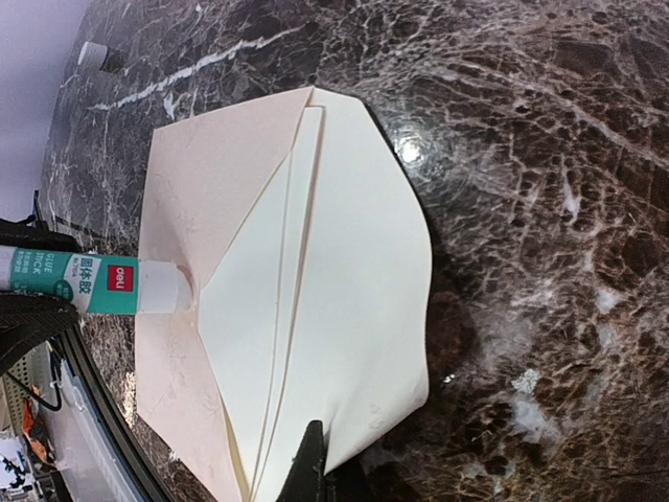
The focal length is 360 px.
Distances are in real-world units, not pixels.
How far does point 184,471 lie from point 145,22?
0.284m

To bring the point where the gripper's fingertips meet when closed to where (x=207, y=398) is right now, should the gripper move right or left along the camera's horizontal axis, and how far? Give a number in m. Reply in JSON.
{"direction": "left", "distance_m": 0.048}

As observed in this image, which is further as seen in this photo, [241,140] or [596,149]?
[241,140]

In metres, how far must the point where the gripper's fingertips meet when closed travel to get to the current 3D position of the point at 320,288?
0.042

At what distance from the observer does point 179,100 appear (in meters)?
0.153

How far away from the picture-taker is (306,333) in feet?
0.331

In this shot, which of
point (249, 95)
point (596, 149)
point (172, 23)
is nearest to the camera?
point (596, 149)

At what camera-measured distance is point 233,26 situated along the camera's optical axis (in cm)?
13.0

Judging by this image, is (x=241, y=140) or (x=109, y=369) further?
(x=109, y=369)

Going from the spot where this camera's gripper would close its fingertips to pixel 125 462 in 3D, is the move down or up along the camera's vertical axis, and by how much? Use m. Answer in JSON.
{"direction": "down", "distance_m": 0.109}

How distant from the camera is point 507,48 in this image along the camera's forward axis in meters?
0.067

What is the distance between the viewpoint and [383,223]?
0.087 metres

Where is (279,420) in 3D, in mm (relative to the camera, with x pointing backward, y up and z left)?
(-107, -55, 15)

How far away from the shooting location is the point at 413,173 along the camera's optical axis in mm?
83

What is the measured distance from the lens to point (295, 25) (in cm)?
10.8

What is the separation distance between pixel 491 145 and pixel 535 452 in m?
0.070

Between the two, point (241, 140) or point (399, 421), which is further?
point (241, 140)

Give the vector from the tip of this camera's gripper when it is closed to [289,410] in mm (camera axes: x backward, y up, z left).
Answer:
(-11, 2, 12)

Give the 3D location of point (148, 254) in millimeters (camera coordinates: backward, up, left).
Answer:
(-165, -1, 88)

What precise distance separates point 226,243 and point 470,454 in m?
0.102

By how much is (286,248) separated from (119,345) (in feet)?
0.526

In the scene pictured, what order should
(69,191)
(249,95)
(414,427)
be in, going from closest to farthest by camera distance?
(414,427) → (249,95) → (69,191)

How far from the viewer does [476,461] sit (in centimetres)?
7.1

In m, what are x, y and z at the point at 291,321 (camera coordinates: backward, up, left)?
(-0.104, -0.021, 0.010)

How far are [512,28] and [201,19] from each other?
0.149 meters

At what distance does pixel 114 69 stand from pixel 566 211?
1.009 ft

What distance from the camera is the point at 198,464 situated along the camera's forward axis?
0.143m
